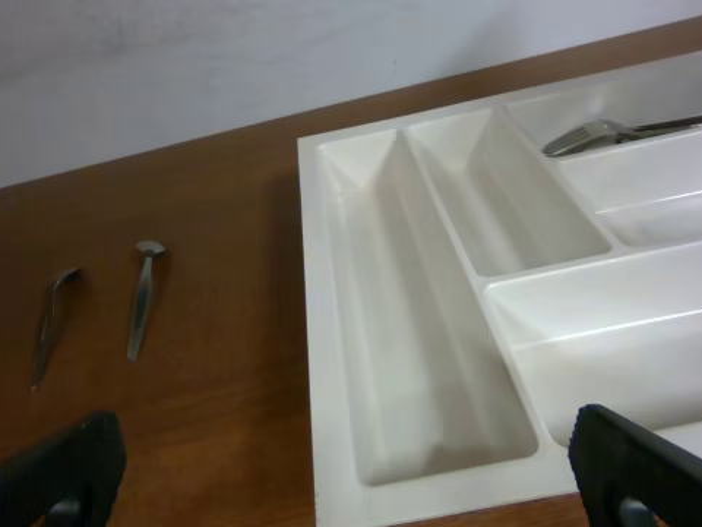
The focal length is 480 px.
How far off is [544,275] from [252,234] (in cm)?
24.6

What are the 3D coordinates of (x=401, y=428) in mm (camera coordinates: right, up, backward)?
(27, -88, -252)

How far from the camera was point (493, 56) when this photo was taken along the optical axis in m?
0.584

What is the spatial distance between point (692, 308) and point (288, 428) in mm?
242

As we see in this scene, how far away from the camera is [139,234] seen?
442 millimetres

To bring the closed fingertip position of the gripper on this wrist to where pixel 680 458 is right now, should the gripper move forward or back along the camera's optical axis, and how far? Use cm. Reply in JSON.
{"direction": "back", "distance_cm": 2.6}

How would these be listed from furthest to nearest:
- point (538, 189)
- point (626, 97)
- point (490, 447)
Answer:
point (626, 97), point (538, 189), point (490, 447)

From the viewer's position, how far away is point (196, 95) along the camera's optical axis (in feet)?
1.820

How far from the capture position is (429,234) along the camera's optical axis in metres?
0.347

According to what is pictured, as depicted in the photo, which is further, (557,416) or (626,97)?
(626,97)

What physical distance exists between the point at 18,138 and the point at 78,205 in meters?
0.133

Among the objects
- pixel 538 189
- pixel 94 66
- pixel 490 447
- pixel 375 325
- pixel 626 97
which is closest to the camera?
pixel 490 447

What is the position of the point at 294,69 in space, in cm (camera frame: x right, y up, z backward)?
(-6.6, 22.7, -55.5)

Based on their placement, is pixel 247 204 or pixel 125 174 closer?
pixel 247 204

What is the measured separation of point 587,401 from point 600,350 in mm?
35

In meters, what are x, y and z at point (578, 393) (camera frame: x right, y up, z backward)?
(0.120, -0.068, -0.248)

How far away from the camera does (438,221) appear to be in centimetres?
31.7

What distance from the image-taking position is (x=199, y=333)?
0.332 meters

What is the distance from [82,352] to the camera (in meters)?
0.341

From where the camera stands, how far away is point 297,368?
0.968ft

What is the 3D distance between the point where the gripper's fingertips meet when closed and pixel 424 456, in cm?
16.2

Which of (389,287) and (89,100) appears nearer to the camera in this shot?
(389,287)

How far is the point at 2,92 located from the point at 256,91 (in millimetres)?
279

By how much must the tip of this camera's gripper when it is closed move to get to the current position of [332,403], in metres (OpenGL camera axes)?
(-0.007, -0.029, -0.118)

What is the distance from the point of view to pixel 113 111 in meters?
0.551

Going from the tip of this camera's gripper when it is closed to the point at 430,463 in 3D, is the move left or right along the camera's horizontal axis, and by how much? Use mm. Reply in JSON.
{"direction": "right", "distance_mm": 40}

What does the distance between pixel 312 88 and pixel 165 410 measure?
41.7cm
